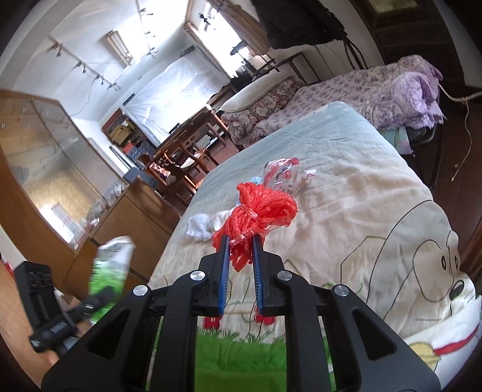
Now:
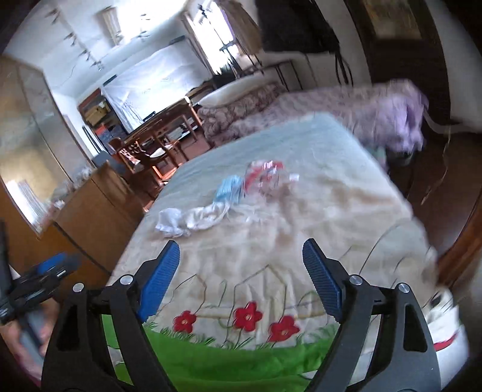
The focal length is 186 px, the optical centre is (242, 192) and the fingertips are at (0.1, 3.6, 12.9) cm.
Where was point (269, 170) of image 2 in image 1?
[285, 167]
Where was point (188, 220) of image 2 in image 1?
[215, 224]
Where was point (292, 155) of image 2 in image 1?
[310, 149]
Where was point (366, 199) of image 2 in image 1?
[382, 184]
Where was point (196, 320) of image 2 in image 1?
[222, 316]
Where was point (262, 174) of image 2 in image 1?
[278, 173]
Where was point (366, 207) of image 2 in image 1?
[382, 192]
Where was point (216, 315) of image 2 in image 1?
[240, 311]
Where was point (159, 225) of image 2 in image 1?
[189, 231]
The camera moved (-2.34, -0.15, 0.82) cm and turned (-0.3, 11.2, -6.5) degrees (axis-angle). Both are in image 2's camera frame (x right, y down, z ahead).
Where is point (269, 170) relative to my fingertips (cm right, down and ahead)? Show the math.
Match in image 1: (285, 167)
Lens distortion: small
Without the rotation = (285, 167) rotated by (0.3, -11.2, 6.5) degrees = (251, 170)
Disparity in x = 251 - 269 = -18 px
Pixels from centre = 251 - 242 = 9 px
Depth = (focal length × move right - pixels from centre × move ahead) / disparity = (186 × (-2.34) - 9 × 0.82) / (-18) = (-435.24 - 7.38) / (-18) = -442.62 / (-18) = 24.6 cm
Right of the camera = (x - centre x) × depth / focal length = (269 - 242) × 24.6 / 186 = 3.6 cm
Down from the camera = (y - centre y) × depth / focal length = (170 - 192) × 24.6 / 186 = -2.9 cm
Offset = (right, down, depth) - fingertips = (3.6, -2.9, 24.6) - (0.1, 3.6, 12.9) = (3.5, -6.5, 11.7) cm
Would the fingertips close on that exact spot? no
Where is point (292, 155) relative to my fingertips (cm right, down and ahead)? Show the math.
Match in image 1: (310, 149)
Lens distortion: too large to triangulate
Depth ≈ 31.4 cm
Right of the camera ≈ 8.9 cm
Down from the camera ≈ -6.5 cm
Offset = (right, down, depth) - fingertips = (8.9, -6.5, 31.4) - (0.1, 3.6, 12.9) = (8.8, -10.1, 18.5) cm
Would the fingertips close on that exact spot? no
